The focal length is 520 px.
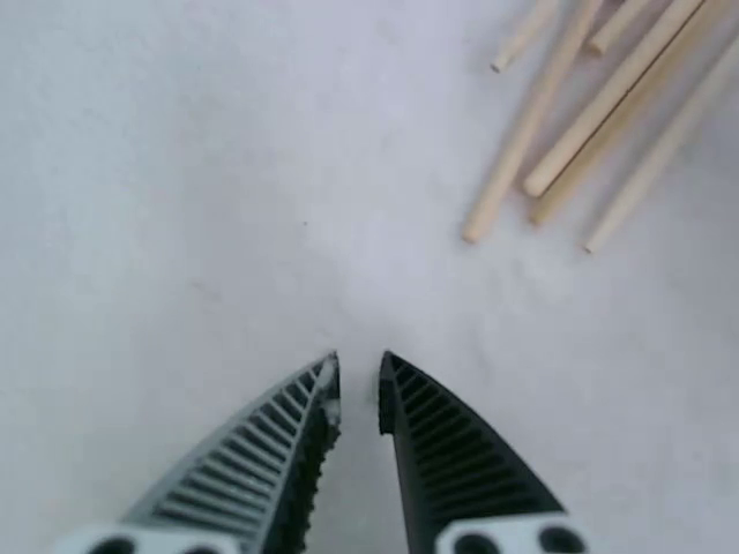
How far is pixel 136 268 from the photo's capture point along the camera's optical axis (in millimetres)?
180

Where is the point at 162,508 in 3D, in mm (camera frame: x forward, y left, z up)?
(85, 32, -38)

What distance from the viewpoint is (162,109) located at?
0.586 feet

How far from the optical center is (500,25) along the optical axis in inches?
6.14

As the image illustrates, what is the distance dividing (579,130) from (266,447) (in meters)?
0.12

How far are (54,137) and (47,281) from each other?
0.167 feet

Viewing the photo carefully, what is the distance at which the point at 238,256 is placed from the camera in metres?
0.17

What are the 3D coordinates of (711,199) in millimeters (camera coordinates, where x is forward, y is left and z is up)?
(143, -96, 20)

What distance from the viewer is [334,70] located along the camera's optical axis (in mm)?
166

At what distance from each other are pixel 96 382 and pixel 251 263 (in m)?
0.07

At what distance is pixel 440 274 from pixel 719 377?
8.0 centimetres

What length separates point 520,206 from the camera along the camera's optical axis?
0.15 meters

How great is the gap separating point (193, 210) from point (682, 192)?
0.15 meters

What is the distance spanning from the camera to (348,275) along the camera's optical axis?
16.4cm

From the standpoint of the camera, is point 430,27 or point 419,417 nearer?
point 419,417

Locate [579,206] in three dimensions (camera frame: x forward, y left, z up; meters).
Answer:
(0.150, -0.063, 0.019)

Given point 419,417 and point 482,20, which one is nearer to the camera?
point 419,417

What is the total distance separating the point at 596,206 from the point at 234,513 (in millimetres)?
123

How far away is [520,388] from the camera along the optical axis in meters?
0.15

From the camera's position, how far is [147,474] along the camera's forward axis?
0.18m
